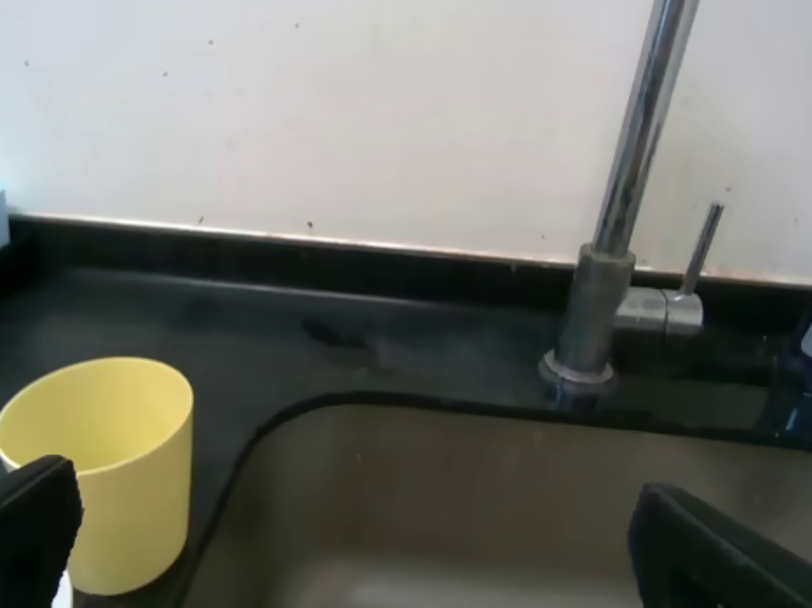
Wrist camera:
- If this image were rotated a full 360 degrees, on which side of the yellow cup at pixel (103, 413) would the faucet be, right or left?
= right
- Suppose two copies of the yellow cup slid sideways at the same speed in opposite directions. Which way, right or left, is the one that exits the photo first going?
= left
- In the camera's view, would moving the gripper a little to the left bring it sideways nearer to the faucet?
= no
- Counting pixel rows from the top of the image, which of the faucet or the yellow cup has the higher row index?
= the yellow cup
